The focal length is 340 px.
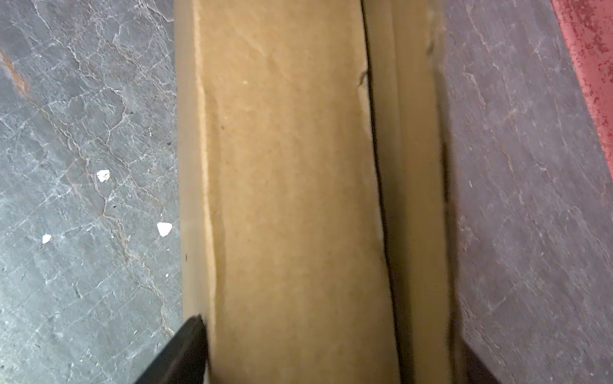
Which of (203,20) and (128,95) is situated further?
(128,95)

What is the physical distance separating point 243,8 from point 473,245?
312 mm

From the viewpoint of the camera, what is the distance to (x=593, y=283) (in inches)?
15.30

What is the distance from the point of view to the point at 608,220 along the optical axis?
403mm

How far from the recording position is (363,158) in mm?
85

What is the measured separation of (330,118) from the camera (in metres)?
0.084

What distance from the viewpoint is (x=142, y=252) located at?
0.224m

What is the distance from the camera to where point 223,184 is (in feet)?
0.263

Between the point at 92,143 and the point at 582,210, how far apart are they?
18.87 inches

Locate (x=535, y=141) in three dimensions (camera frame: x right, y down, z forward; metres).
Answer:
(0.247, -0.052, 0.361)

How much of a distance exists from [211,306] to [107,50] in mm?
204

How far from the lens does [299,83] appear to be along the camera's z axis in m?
0.082

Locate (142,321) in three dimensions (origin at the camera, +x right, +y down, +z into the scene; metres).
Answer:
(-0.102, 0.073, 0.225)

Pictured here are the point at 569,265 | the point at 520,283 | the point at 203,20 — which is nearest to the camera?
the point at 203,20

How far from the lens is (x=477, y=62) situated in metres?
0.333

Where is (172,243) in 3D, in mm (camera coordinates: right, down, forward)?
(-88, 30, 230)

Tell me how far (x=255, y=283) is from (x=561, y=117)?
0.436 metres

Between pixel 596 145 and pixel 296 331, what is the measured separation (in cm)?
47.8

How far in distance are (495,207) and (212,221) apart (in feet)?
1.089

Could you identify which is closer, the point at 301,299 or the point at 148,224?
the point at 301,299

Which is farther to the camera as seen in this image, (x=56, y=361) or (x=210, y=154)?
(x=56, y=361)

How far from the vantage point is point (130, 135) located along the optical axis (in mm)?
220

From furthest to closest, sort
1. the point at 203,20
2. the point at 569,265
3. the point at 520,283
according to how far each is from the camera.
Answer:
the point at 569,265 → the point at 520,283 → the point at 203,20
